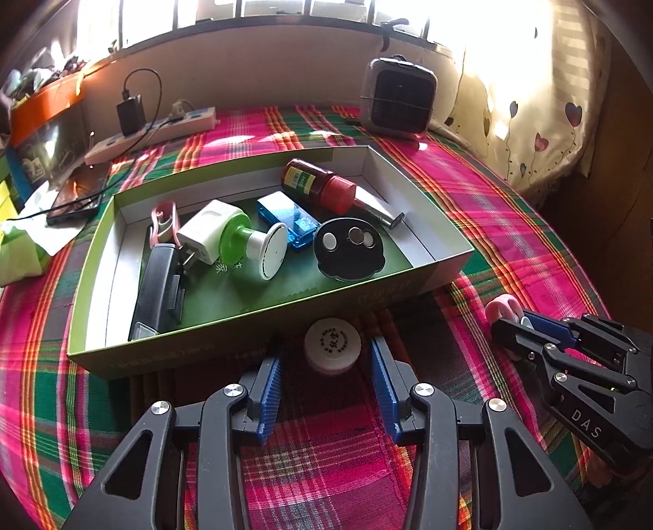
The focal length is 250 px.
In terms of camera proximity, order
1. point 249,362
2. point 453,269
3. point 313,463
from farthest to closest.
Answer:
point 453,269 > point 249,362 > point 313,463

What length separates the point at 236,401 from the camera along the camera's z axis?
0.071 meters

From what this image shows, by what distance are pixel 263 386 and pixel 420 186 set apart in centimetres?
25.7

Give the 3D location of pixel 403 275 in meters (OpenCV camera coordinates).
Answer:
(0.040, -0.001, 0.124)

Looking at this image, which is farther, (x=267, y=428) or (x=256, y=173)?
(x=256, y=173)

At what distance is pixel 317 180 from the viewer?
0.584ft

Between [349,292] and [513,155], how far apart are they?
59.2 cm

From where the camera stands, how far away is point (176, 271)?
0.126 m

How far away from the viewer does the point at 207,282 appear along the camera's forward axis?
0.145 metres

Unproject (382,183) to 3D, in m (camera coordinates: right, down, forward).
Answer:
(0.052, -0.086, 0.216)

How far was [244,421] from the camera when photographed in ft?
0.219

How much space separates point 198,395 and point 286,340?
0.056 m

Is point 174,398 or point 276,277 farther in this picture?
point 276,277

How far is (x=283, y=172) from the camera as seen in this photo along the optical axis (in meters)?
0.188

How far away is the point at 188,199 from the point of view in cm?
18.4

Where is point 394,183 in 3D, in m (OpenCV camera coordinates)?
(0.059, -0.080, 0.200)

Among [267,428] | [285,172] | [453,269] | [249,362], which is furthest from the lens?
[285,172]

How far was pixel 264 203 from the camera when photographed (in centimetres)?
17.5

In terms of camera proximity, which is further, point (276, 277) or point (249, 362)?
point (276, 277)

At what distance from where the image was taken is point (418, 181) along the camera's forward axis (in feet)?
0.856

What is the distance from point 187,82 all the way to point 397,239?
0.537 meters

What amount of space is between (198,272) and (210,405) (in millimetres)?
104

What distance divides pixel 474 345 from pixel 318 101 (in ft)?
1.796
